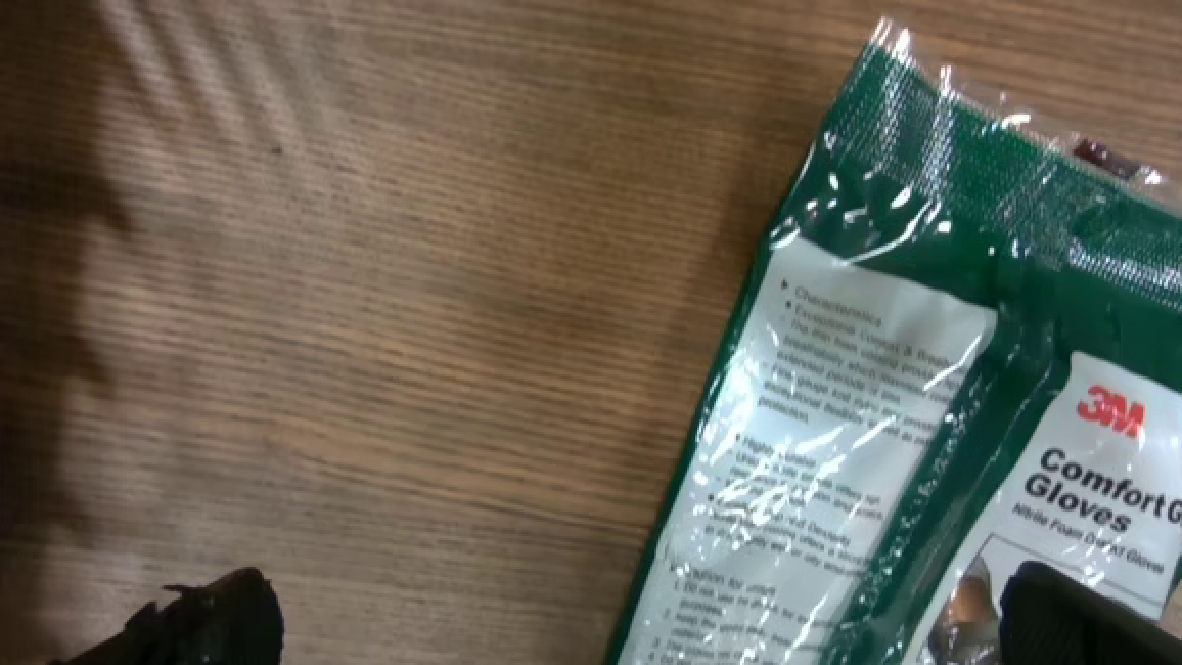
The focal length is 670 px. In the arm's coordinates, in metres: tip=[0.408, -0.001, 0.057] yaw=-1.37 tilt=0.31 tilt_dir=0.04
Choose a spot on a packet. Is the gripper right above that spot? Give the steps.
Packet: pixel (1003, 330)
Going straight down, the gripper lands at: (638, 465)
Offset right in the image ≈ 0.082 m
Offset up in the image ≈ 0.034 m
Image right, in the arm's axes = (cos(yaw), sin(yaw)) = (cos(-1.37), sin(-1.37)) = (0.199, -0.980)
Image up, in the arm's axes = (-sin(yaw), cos(yaw)) = (0.980, 0.199)
Move = offset right × image right + offset up × image up = 0.082 × (0.199, -0.980) + 0.034 × (0.980, 0.199) = (0.050, -0.074) m
New position = tip + move = (0.408, -0.001) + (0.050, -0.074) = (0.458, -0.075) m
Distance to move = √(0.050² + (-0.074)²) = 0.089 m
Lined up (within 0.02 m)? 0.089 ≥ 0.02, so no
